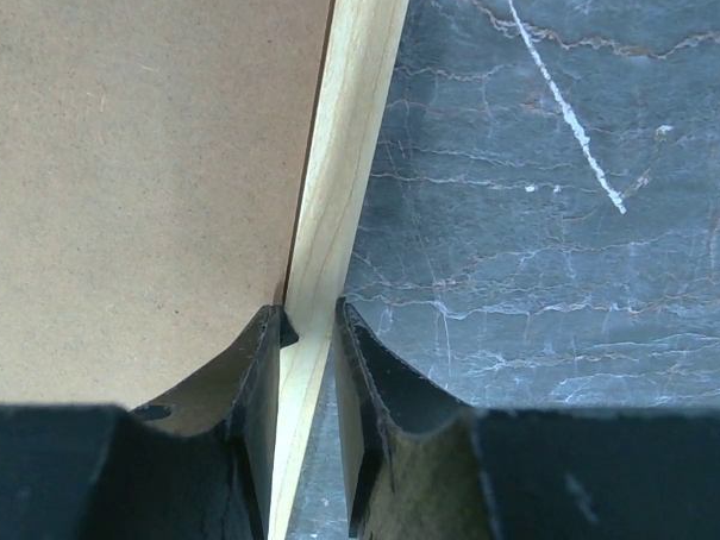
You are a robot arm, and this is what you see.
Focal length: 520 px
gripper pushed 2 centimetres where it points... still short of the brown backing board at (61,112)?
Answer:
Yep
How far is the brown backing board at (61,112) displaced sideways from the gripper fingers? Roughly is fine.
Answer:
6 centimetres left
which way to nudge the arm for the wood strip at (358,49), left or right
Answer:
Right
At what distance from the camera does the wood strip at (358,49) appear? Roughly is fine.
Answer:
12 centimetres
